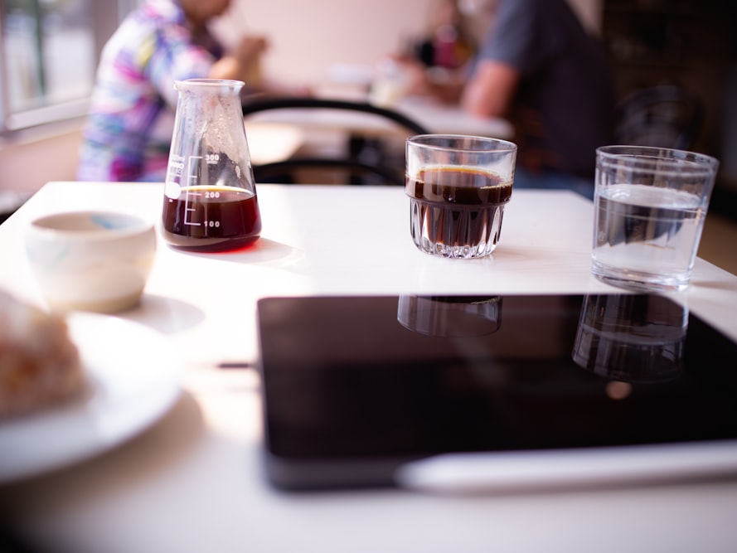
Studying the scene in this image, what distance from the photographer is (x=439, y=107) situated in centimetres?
291

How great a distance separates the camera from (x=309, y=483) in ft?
1.18

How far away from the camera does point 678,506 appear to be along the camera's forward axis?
366 millimetres

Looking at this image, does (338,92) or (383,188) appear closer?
(383,188)

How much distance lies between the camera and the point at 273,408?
41cm

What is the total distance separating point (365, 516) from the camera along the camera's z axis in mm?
350

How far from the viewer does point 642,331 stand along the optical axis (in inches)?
23.0

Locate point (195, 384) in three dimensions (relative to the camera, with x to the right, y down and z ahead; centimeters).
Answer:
(-12, 7, 48)

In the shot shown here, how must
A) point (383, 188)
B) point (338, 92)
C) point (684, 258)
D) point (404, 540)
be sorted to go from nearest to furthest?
point (404, 540) → point (684, 258) → point (383, 188) → point (338, 92)

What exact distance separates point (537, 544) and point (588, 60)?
2260mm

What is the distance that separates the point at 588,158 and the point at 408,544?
2216mm

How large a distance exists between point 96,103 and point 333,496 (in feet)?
5.86

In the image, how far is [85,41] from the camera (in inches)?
154

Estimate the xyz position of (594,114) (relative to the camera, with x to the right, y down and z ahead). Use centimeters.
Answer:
(77, -55, 236)

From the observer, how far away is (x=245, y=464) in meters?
0.39

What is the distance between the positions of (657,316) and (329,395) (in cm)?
35

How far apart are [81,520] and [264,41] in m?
2.23

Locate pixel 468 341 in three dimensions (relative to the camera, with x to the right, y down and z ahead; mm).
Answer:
(77, 50, 532)

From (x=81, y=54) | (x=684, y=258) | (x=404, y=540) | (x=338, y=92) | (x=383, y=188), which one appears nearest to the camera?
(x=404, y=540)

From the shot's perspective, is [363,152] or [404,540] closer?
[404,540]

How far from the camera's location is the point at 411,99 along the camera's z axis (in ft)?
10.1

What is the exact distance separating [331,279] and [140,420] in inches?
13.3

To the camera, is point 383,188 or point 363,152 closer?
point 383,188
